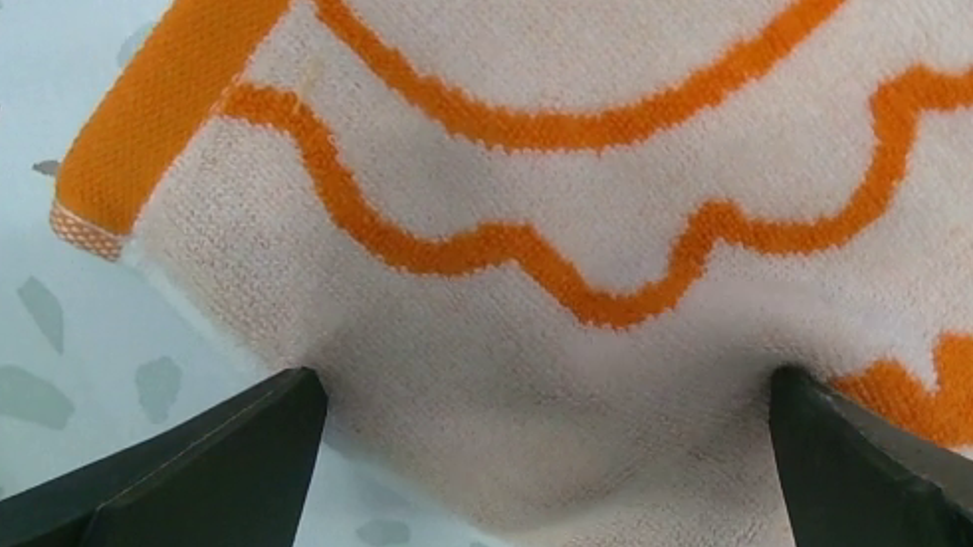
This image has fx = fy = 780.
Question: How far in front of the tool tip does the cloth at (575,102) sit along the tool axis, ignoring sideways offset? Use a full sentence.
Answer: The approach depth from the fingertips to the cloth at (575,102) is about 27 mm.

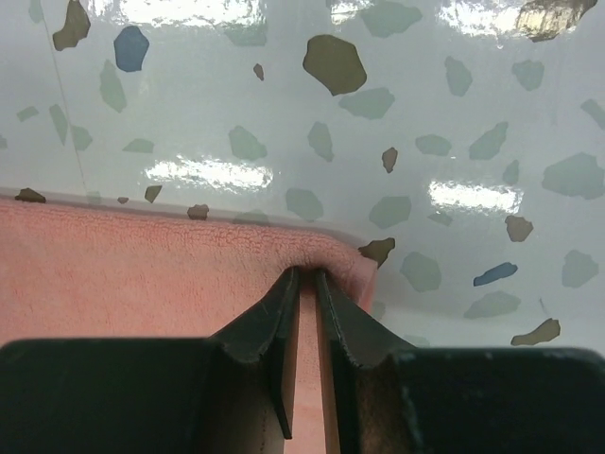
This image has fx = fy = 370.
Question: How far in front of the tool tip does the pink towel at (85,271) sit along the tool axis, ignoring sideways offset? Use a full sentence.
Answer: The approach depth from the fingertips to the pink towel at (85,271) is about 14 mm.

